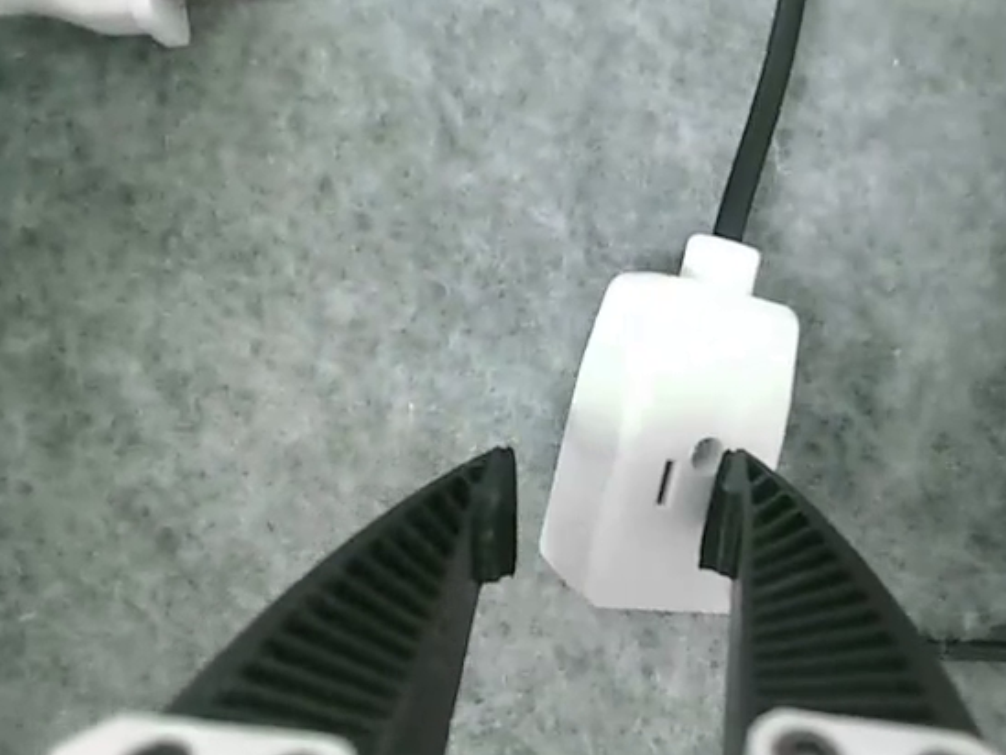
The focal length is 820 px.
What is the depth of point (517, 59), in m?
0.14
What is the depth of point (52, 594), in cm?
14.8
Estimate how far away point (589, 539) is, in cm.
12.8
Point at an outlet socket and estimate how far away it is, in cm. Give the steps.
Pixel: (671, 400)
Opposite edges: (630, 609), (722, 239)
Size in pixels = √((722 − 630)² + (609 − 239)²) = 381 px
Real size ≈ 6.0 cm
Distance from the camera = focal length × real size / size in pixels = 820 × 6.0 / 381 = 12.9 cm
